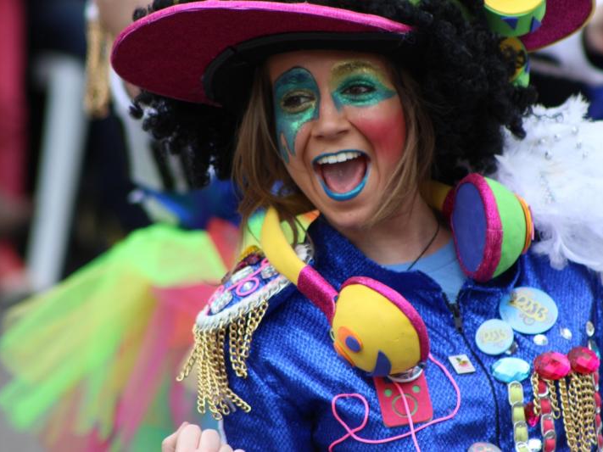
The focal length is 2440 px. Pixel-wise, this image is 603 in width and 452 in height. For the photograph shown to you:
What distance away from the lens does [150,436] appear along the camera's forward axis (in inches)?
256

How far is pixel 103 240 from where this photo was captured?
12473 mm

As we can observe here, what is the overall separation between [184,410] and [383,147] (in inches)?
85.3

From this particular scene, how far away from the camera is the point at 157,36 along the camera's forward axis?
4497 millimetres

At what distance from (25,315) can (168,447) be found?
315cm

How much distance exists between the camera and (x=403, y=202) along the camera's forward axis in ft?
15.6

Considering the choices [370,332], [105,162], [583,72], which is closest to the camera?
[370,332]

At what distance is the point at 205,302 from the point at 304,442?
2.16m

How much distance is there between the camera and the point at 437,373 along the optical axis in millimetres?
4444

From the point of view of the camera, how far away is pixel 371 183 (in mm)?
4515

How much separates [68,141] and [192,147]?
7.18m

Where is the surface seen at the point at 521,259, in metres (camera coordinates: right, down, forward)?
(0.43, 0.07, 4.81)

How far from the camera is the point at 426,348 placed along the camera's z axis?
4.18m

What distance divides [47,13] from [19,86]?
405 mm

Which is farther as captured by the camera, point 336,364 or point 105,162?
point 105,162

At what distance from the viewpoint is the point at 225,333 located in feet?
14.7

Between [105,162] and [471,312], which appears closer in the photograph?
[471,312]

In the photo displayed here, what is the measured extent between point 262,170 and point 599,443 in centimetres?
86

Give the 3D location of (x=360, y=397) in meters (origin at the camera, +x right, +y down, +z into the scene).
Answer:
(0.11, 0.31, 4.38)

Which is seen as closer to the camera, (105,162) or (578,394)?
(578,394)

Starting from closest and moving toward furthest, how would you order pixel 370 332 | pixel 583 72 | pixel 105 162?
pixel 370 332
pixel 583 72
pixel 105 162

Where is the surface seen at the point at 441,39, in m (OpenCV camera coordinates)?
(0.25, -0.34, 4.42)

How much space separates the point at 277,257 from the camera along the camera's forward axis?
4.52 meters
